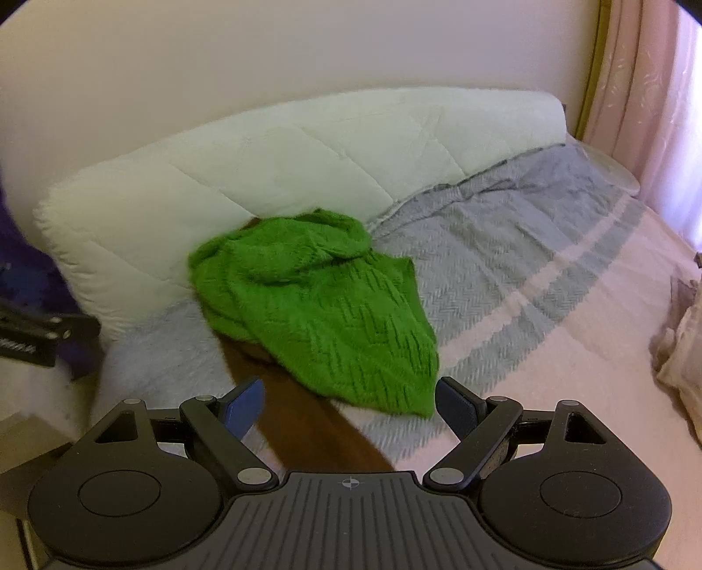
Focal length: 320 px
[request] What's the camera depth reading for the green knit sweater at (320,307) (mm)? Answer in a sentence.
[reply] The green knit sweater at (320,307) has a depth from the camera of 432 mm.
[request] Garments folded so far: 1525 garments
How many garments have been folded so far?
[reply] 1525 garments
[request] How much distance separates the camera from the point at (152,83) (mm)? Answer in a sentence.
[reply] The point at (152,83) sits 381 mm from the camera.
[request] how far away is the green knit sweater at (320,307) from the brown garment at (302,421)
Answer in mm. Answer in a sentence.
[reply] The segment joining the brown garment at (302,421) and the green knit sweater at (320,307) has a length of 151 mm.
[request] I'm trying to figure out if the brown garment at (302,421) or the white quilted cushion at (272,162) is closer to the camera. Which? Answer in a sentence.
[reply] Weighing the brown garment at (302,421) against the white quilted cushion at (272,162) for camera distance, the nearer is the brown garment.
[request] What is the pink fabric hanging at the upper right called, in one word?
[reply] Curtain
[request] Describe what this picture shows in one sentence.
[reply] A black two-fingered gripper faces a bed where a crumpled green knit item lies on top of a brown cloth, in front of a long white quilted cushion.
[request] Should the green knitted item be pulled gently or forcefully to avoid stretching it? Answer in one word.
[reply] Gently
